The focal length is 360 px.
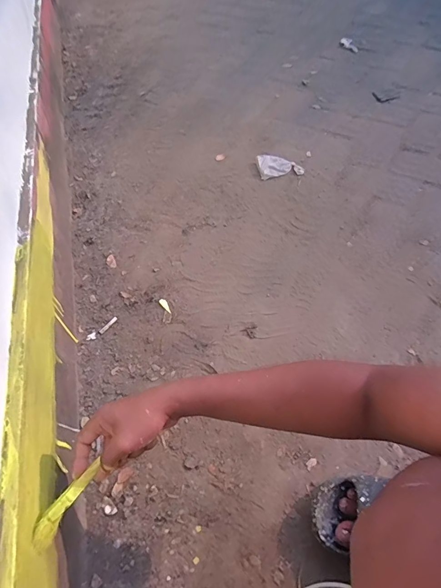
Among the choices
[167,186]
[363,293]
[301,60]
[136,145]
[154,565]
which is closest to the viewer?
[154,565]

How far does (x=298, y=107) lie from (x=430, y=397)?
1.255 meters

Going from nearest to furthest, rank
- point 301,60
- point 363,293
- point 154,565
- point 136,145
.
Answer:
1. point 154,565
2. point 363,293
3. point 136,145
4. point 301,60

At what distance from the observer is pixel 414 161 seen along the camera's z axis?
3.566 feet

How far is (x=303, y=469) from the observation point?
0.607m

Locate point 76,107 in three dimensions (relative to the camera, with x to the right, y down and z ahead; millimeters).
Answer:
(-525, -679, 1316)

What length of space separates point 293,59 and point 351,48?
0.285m

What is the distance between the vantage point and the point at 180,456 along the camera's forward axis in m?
0.615

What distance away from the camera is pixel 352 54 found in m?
1.554

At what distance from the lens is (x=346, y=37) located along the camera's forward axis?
5.398ft

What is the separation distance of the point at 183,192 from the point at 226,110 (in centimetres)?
49.7

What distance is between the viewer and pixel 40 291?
611 mm

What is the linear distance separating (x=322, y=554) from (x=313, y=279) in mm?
509

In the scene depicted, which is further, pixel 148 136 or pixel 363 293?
pixel 148 136

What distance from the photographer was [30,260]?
0.610 meters

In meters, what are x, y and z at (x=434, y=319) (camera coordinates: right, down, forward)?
(0.456, 0.054, 0.768)

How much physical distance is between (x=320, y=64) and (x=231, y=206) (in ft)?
3.119

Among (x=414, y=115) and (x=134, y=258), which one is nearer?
(x=134, y=258)

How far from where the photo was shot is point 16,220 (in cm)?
63.5

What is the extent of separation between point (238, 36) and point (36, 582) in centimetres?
201.3

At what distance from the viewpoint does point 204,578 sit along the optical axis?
1.727ft

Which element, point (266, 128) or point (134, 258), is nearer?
point (134, 258)

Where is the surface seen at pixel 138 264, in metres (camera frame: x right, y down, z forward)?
(-0.193, -0.069, 0.846)
